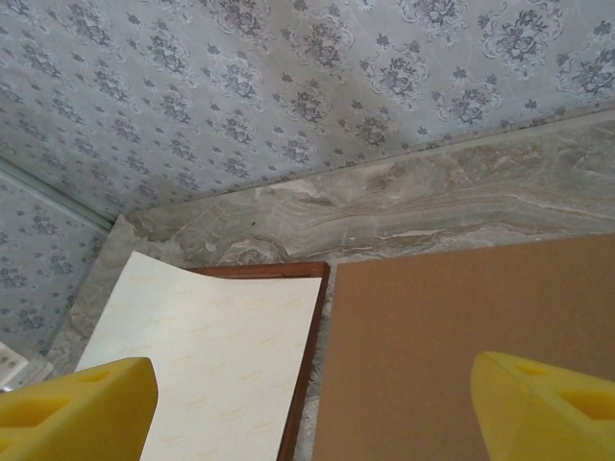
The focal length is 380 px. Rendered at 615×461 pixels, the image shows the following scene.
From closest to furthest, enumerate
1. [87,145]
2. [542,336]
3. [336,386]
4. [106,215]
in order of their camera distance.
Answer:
[542,336]
[336,386]
[87,145]
[106,215]

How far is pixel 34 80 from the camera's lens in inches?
19.99

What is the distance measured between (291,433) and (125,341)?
31.2 centimetres

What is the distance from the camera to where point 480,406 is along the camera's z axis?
0.294ft

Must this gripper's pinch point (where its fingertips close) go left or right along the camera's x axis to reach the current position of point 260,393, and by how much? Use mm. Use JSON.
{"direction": "left", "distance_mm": 53}

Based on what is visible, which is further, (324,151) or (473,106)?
(324,151)

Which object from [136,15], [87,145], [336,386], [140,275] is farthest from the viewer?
[87,145]

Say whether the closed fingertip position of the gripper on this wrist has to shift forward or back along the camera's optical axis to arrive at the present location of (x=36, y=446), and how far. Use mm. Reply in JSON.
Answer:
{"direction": "back", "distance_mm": 37}

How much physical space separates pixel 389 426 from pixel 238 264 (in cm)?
29.3

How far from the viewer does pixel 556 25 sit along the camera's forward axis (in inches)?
12.71

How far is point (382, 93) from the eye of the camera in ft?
1.378

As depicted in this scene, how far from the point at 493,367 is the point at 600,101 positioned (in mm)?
417

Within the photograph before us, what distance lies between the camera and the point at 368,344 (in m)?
0.368

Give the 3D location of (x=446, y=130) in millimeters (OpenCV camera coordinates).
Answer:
(164, -120, 446)

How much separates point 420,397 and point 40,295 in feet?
2.457

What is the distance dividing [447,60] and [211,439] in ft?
1.531

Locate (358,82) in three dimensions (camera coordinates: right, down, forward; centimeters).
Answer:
(5.5, -16.4, 41.2)

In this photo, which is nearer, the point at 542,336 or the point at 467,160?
the point at 542,336

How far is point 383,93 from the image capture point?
0.420m

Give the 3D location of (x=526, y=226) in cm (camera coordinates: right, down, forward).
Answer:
(20.3, -0.4, 34.8)

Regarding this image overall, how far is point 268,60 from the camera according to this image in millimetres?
412

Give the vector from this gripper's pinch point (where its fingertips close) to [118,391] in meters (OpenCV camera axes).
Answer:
(-0.041, -0.002, -0.015)

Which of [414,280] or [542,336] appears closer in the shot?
[542,336]

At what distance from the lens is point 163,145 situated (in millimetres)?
579

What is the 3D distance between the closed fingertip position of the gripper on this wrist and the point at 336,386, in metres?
0.294

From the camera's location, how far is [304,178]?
550 mm

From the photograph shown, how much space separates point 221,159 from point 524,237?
0.428 m
